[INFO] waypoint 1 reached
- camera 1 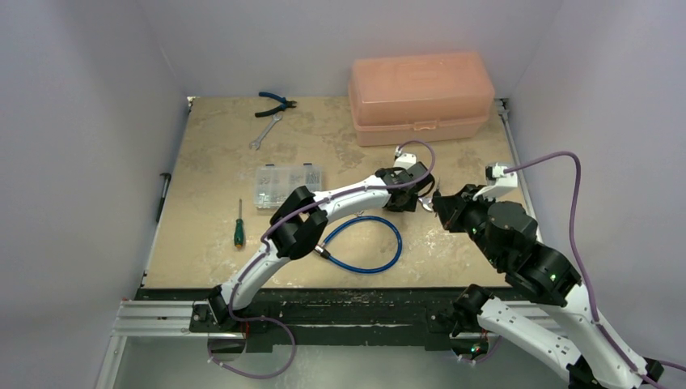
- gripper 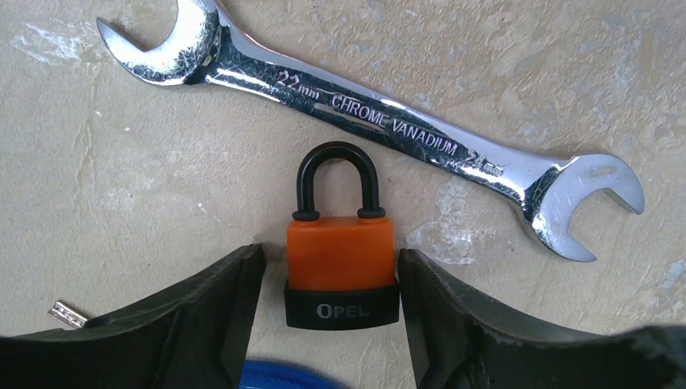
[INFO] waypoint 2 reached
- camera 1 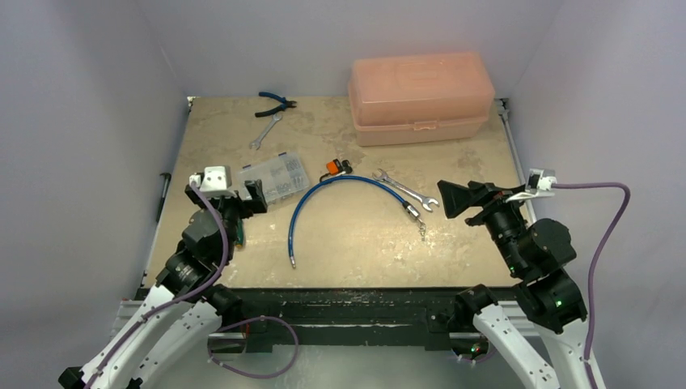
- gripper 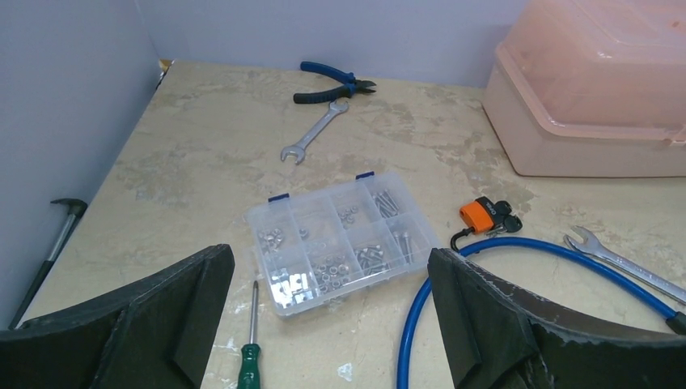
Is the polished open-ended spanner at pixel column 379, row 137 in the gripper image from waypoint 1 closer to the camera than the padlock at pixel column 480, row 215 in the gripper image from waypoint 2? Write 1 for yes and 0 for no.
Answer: 1
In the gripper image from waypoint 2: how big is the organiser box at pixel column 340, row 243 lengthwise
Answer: 207 mm.
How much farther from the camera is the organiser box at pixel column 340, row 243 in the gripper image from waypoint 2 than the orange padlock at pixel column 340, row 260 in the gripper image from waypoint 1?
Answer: 268 mm.
